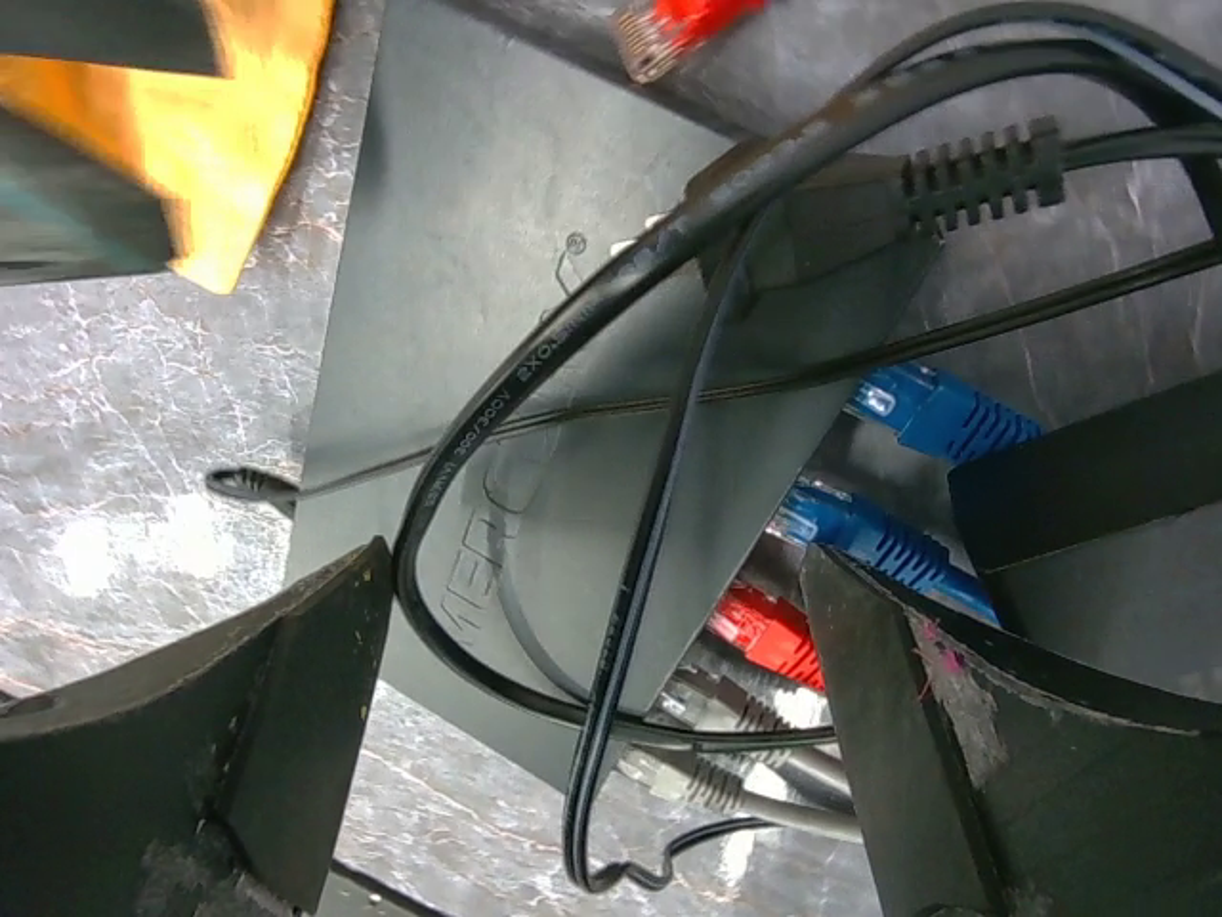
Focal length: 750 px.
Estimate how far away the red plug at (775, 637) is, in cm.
16.8
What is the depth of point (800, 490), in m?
0.147
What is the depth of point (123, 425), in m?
0.236
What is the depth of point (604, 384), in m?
0.143
